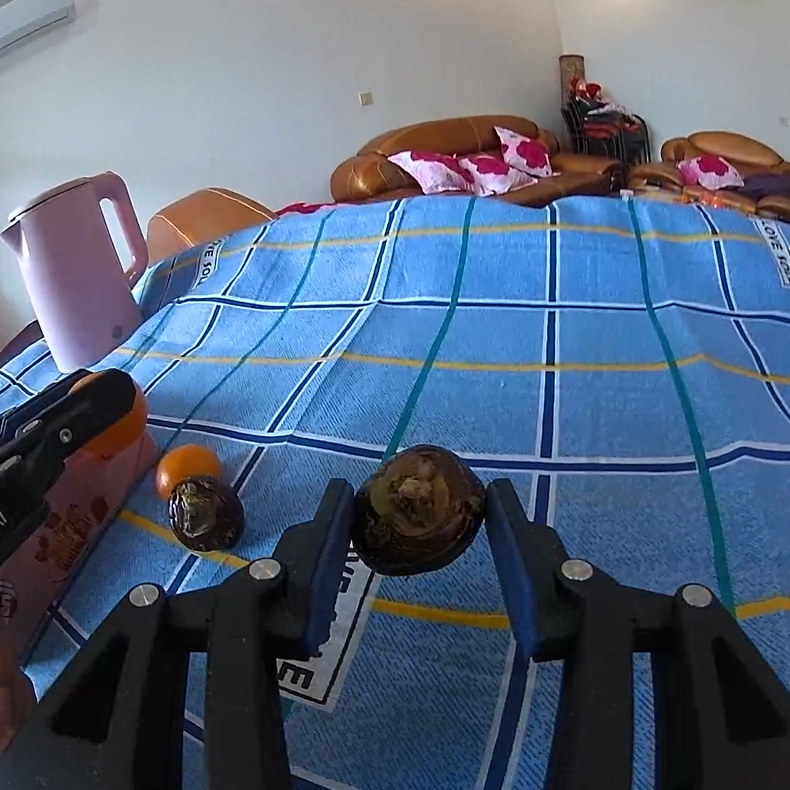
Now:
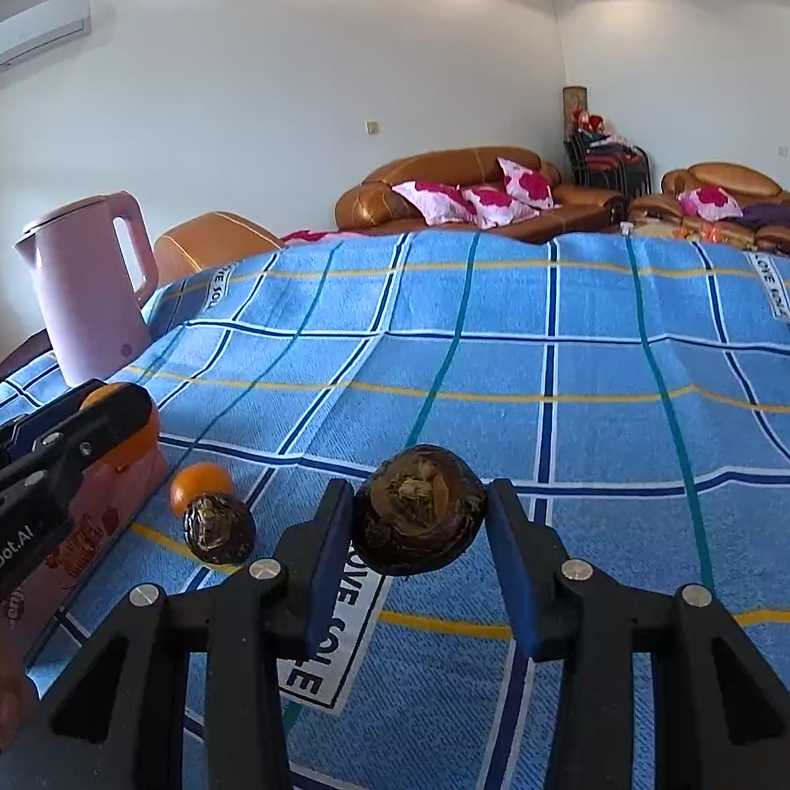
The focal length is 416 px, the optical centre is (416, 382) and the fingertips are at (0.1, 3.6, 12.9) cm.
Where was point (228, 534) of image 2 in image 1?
[214, 519]
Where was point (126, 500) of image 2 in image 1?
[113, 487]
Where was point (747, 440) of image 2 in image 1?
[759, 413]
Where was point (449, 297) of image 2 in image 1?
[445, 263]
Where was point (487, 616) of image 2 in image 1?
[487, 604]
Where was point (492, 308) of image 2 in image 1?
[490, 274]
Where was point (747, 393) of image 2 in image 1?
[758, 363]
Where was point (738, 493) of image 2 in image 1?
[752, 470]
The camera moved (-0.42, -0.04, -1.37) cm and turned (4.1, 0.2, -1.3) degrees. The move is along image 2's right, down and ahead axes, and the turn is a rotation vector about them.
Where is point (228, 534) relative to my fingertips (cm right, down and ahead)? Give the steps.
Match in image 1: (214, 519)
Lens distortion: too large to triangulate
Depth ≈ 16.6 cm
Right of the camera ≈ -8.6 cm
Down from the camera ≈ 6.9 cm
From the fingertips = (right, down, depth) - fingertips = (-8.6, 6.9, 16.6) - (0.1, 3.6, 12.9) = (-8.7, 3.3, 3.7) cm
Between the fingers? no
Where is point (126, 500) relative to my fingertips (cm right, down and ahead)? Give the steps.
Match in image 1: (113, 487)
Lens distortion: too large to triangulate
Depth ≈ 20.7 cm
Right of the camera ≈ -18.3 cm
Down from the camera ≈ 7.5 cm
From the fingertips = (right, down, depth) - fingertips = (-18.3, 7.5, 20.7) - (0.1, 3.6, 12.9) = (-18.4, 3.9, 7.8) cm
Between the fingers? no
